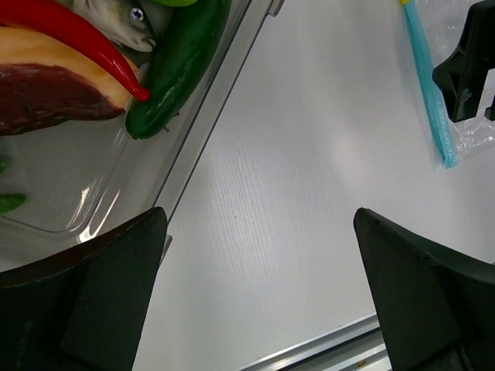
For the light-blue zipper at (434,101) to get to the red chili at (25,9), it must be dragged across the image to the left.
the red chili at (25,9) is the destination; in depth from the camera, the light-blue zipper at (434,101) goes closer
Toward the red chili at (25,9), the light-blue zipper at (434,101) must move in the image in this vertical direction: up.
